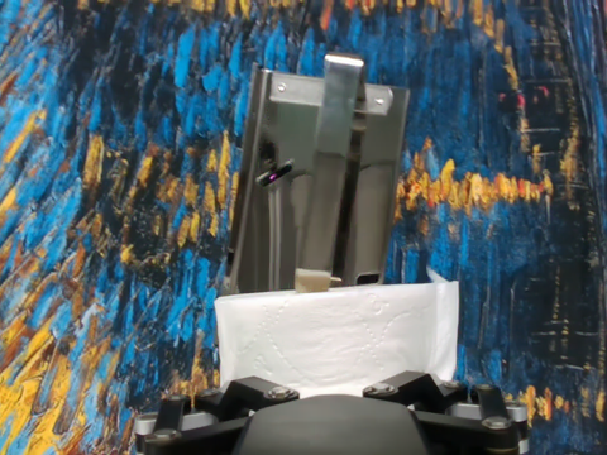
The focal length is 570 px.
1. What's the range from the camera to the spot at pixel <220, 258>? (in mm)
374 mm
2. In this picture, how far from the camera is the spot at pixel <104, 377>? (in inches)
14.5 in
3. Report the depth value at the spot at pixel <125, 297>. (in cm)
37.3 cm
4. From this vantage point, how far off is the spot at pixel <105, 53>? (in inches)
15.3 in
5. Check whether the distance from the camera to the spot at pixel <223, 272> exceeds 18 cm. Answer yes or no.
yes
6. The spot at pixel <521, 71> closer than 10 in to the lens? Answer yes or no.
no
